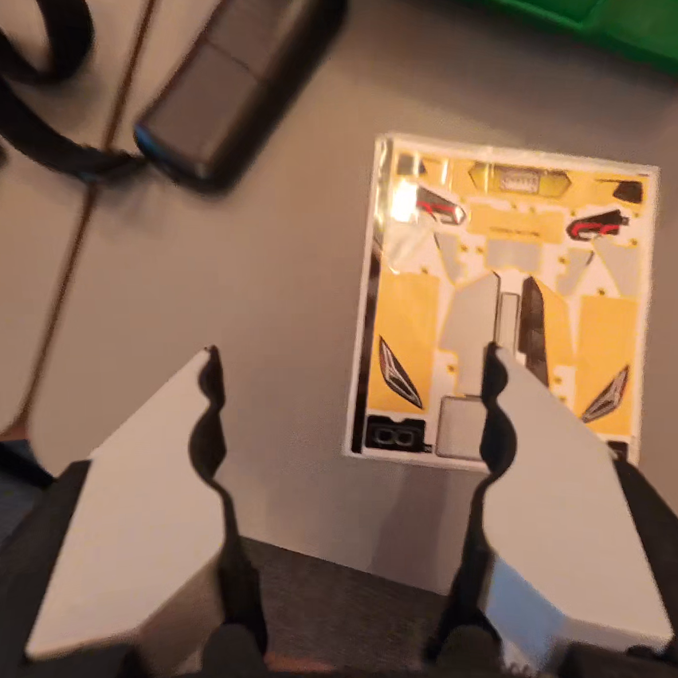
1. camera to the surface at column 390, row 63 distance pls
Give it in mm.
208
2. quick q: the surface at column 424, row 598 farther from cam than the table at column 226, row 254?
yes
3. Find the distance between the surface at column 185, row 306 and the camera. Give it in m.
0.197
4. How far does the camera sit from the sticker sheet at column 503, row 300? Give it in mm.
191
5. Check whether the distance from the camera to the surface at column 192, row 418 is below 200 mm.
yes
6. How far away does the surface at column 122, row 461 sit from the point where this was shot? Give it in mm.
88
